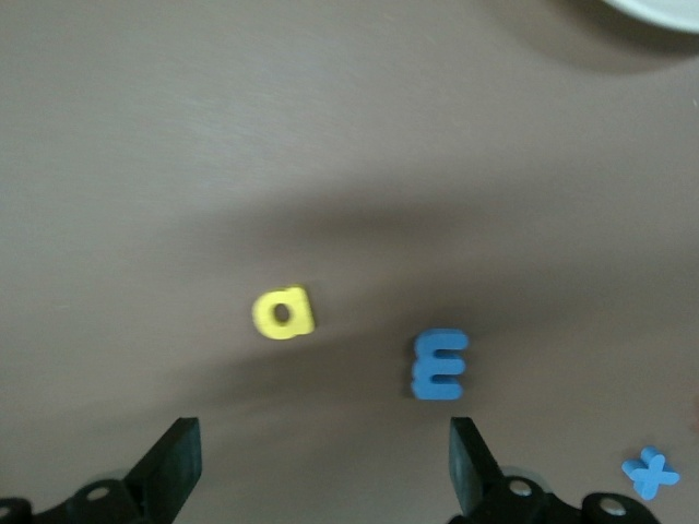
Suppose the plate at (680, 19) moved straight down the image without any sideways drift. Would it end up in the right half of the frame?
Yes
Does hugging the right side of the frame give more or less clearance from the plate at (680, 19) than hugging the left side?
Less
